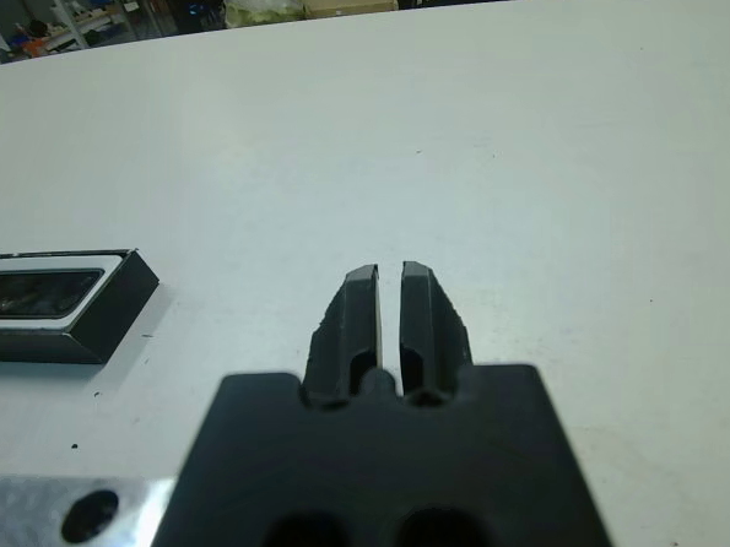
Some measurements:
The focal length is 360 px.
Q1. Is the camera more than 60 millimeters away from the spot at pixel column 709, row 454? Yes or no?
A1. yes

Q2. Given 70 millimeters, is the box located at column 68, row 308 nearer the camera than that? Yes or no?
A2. no

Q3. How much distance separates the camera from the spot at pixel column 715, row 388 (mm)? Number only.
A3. 107

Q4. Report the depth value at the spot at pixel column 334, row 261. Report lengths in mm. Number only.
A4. 178

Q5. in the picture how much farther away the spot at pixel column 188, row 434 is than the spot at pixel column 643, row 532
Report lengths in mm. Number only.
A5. 41

